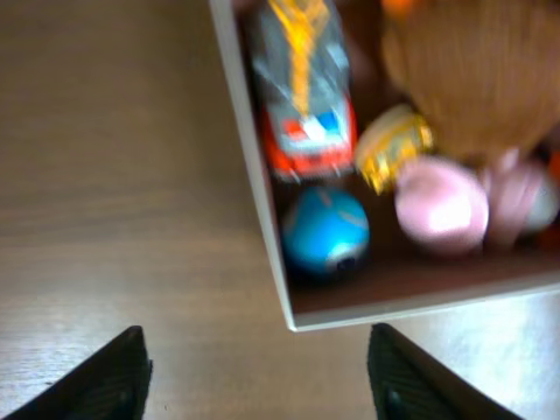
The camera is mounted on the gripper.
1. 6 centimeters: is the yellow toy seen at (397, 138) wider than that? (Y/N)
N
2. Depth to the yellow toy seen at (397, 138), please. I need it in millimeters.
234 millimeters
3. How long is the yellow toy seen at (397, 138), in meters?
0.050 meters
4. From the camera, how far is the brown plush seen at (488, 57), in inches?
7.3 inches
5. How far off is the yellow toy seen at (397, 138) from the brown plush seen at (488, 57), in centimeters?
6.4 centimeters
